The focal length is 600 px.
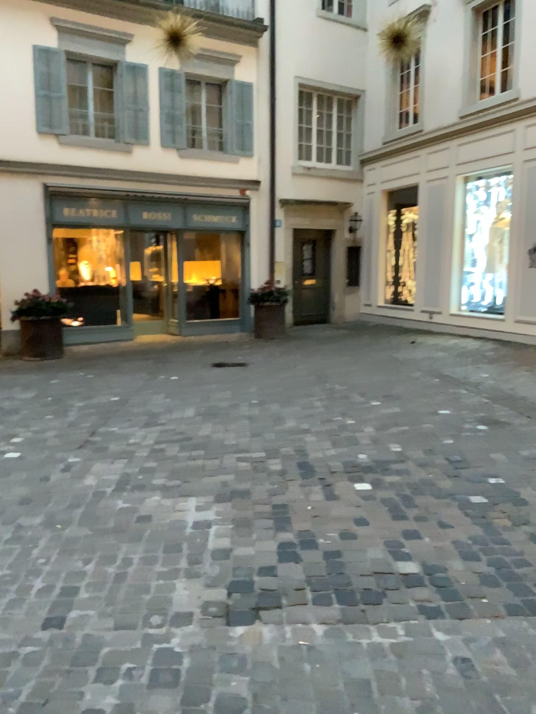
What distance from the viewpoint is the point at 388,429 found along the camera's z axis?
15.2 ft

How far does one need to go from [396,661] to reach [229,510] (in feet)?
4.54

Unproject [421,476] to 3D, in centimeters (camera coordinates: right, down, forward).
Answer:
(95, 79, 368)

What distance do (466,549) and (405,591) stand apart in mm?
503

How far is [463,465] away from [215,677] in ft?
7.85

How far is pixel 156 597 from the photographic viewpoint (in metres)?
2.42

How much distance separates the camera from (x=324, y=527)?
9.99 ft

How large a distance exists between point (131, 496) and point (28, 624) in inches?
46.7

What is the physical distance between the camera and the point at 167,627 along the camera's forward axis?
2.22 metres

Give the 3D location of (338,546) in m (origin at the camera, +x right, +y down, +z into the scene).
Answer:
(0.34, 0.94, 2.84)

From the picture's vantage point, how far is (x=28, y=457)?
412 cm

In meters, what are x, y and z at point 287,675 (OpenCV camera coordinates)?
(0.07, 1.08, 1.97)

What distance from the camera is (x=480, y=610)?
2332mm

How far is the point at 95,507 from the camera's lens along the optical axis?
10.7 ft

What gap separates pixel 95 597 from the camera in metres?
2.42

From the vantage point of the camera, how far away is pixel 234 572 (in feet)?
8.58
